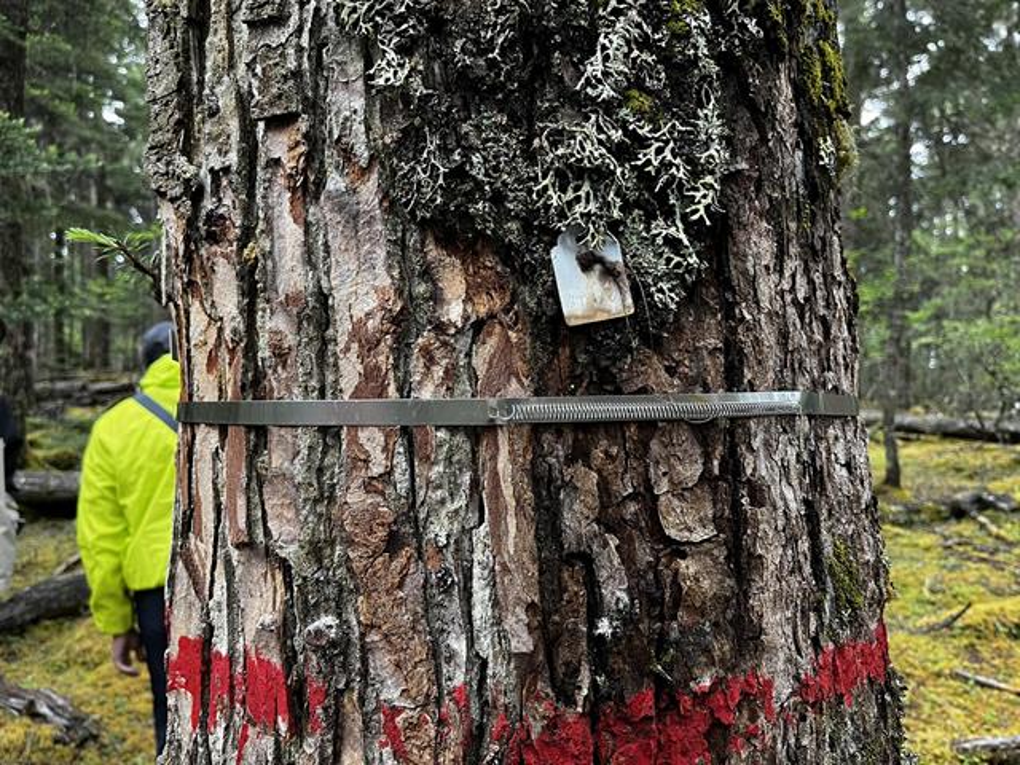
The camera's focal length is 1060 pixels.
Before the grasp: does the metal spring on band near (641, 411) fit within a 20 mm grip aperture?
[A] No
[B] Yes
B
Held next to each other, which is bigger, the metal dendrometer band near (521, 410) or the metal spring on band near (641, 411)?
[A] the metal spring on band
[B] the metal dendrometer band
B
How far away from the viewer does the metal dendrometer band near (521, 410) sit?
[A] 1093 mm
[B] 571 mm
B
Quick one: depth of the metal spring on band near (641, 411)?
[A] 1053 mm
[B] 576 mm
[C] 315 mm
B
